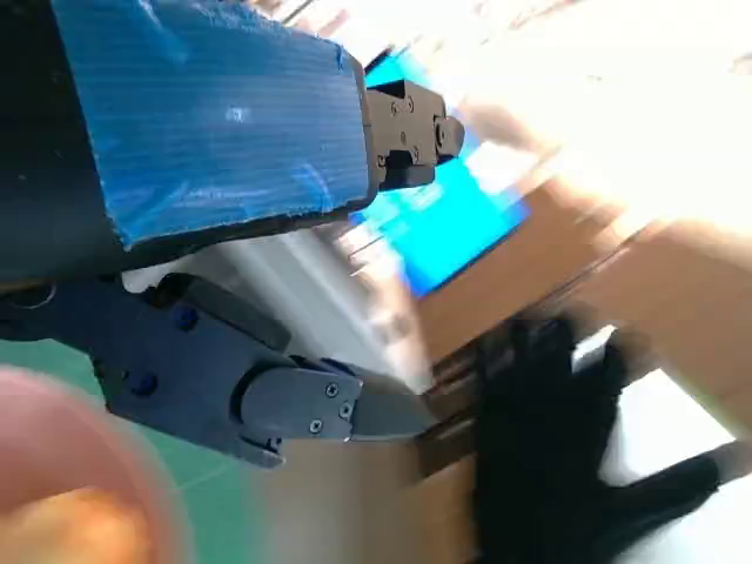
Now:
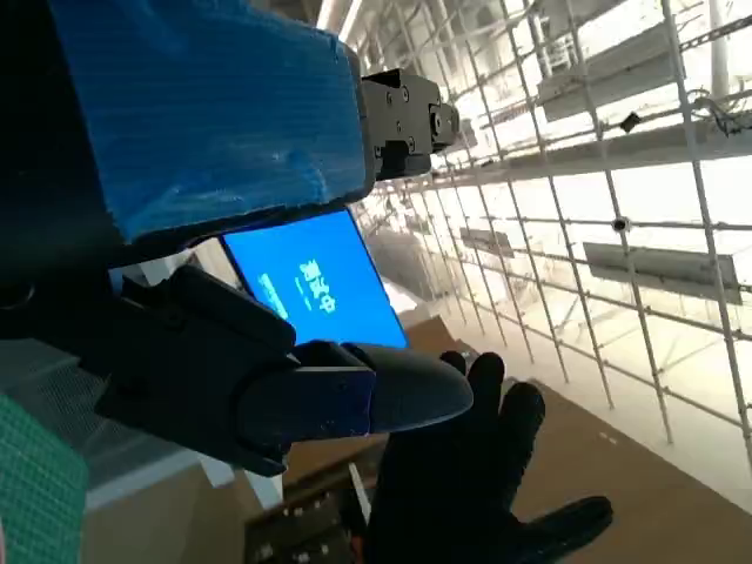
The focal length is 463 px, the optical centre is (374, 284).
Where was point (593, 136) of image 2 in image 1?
out of view
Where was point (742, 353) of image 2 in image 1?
out of view
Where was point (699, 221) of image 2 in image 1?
out of view
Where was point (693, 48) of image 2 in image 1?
out of view
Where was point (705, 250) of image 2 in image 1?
out of view
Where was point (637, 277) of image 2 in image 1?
out of view
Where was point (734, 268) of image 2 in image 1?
out of view
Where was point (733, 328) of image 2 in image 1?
out of view
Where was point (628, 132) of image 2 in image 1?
out of view
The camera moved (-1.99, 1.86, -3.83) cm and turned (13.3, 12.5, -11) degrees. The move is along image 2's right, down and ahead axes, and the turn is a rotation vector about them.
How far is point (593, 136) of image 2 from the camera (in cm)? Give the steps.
Match in image 1: out of view, so can't triangulate
Depth by eye ≈ 296.0 cm
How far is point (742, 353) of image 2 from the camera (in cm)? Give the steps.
Match in image 1: out of view, so can't triangulate
Depth by eye ≈ 255.7 cm
